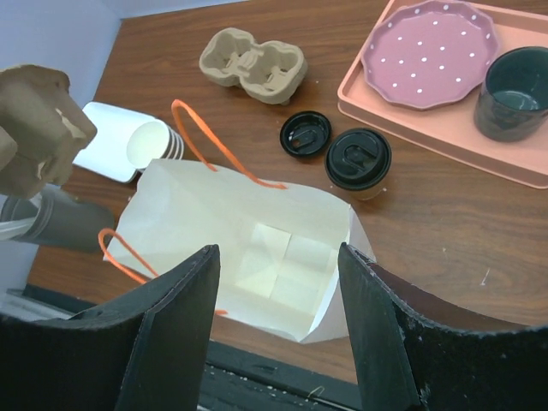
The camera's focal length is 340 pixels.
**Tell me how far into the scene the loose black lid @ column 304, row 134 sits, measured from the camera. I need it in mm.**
about 590 mm

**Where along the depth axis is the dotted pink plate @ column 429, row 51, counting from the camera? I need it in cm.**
about 53.0 cm

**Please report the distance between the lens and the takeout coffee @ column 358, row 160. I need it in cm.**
about 44.0 cm

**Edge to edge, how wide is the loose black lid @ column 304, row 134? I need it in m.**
about 0.087 m

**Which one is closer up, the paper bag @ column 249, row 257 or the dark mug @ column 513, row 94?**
the dark mug

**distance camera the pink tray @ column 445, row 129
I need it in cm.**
about 49.8 cm

